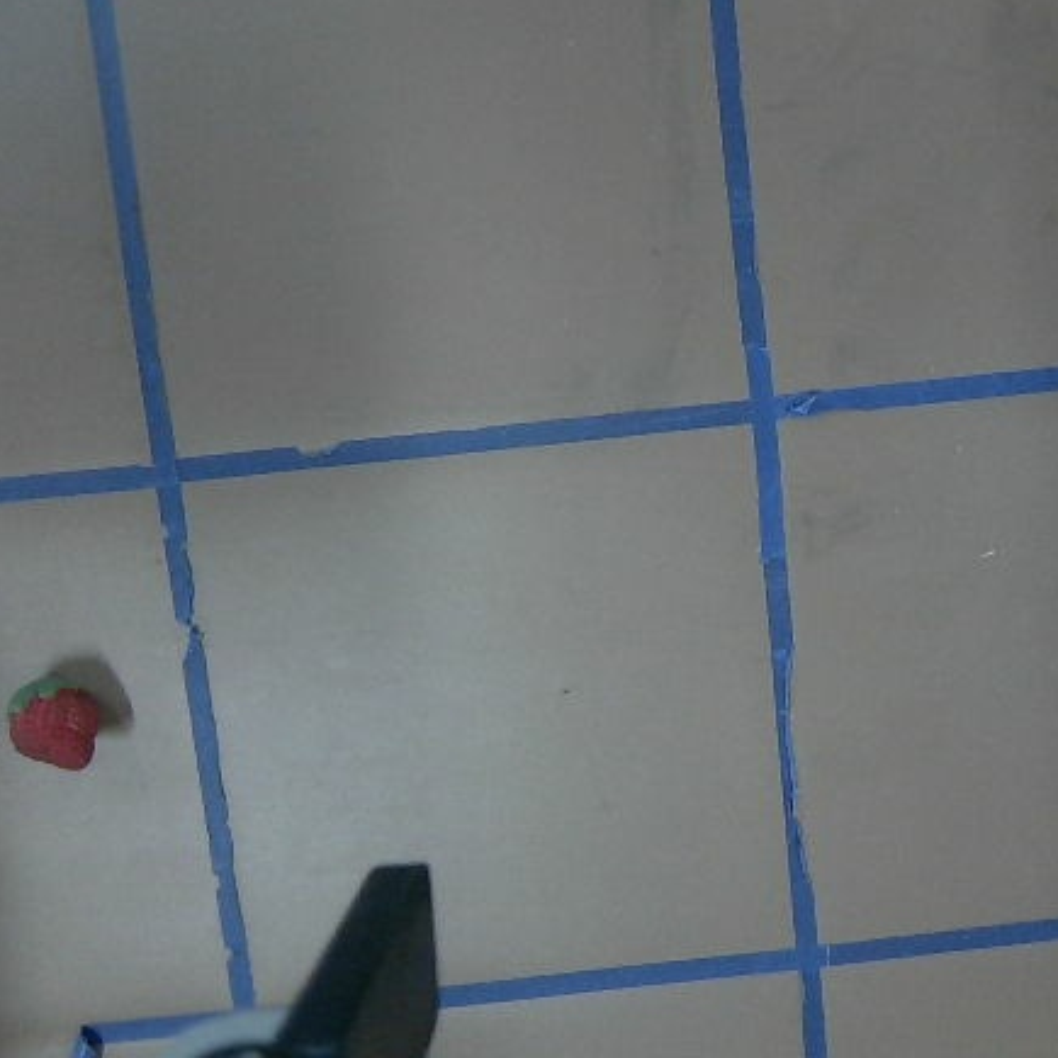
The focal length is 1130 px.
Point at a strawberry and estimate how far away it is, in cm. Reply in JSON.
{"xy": [57, 718], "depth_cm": 43.7}
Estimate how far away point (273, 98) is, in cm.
44.0
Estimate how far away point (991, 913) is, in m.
0.488
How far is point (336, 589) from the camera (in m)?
0.463
